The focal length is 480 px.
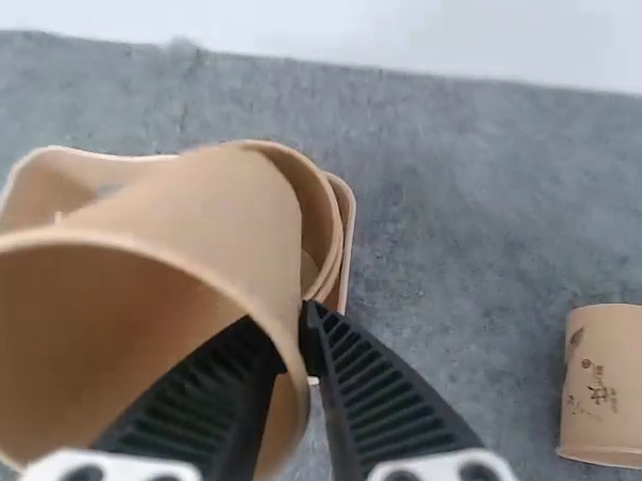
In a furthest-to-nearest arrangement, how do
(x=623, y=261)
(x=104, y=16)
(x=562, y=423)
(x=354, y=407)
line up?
(x=104, y=16)
(x=623, y=261)
(x=562, y=423)
(x=354, y=407)

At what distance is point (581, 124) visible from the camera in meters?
0.400

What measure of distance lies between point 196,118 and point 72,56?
13.6 cm

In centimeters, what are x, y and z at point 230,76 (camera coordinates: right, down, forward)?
(-8.1, -14.7, 43.2)

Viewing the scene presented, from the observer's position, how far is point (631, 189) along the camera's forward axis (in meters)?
0.375

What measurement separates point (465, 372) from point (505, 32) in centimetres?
27.8

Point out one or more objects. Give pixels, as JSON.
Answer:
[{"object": "held cup", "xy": [141, 289]}]

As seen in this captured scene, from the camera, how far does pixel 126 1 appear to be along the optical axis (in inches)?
16.68

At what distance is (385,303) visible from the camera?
34.6 centimetres

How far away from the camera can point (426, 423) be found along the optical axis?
88mm

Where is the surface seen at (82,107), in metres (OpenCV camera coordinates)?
(-0.204, -0.114, 0.420)

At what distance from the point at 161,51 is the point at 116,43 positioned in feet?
0.141

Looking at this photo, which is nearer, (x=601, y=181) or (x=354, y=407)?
(x=354, y=407)

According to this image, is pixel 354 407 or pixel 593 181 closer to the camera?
pixel 354 407

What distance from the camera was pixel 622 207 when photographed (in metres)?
0.369

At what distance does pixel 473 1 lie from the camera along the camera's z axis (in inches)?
14.89

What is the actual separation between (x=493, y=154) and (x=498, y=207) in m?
0.049

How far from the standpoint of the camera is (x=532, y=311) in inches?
13.42
